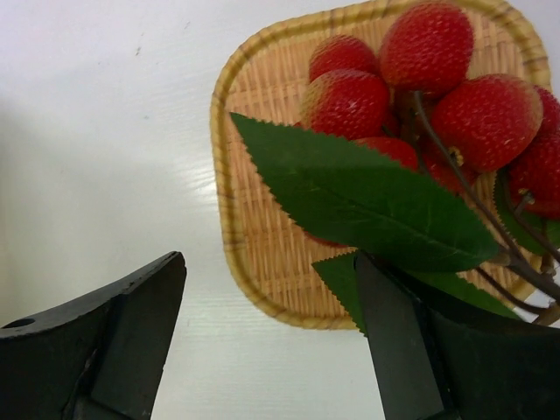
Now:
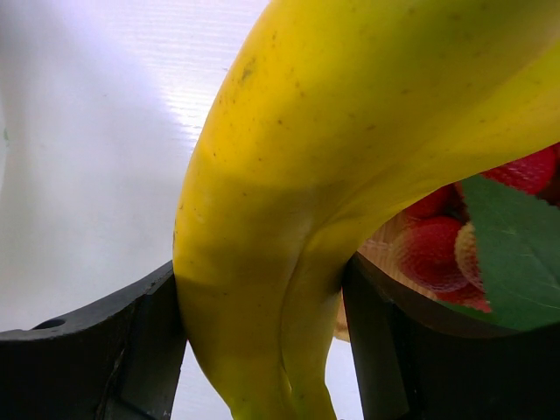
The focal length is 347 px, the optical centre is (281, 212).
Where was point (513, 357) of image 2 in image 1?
on the gripper
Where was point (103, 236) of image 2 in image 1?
hidden
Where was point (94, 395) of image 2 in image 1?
on the gripper
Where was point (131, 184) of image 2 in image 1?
[101, 242]
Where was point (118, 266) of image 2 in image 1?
hidden
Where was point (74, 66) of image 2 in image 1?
[33, 157]
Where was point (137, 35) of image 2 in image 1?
[73, 115]
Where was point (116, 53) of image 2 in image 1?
[61, 136]
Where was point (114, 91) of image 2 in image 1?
[67, 167]
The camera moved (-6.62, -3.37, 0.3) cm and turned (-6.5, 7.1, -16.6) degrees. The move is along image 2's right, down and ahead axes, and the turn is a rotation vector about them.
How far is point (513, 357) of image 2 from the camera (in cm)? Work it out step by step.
Same point in image 1: it moves with the camera, so can't triangulate
Depth by eye ≈ 4.3 cm
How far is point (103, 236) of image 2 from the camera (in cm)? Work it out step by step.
Same point in image 1: hidden, so can't triangulate
Depth by eye ≈ 27.0 cm
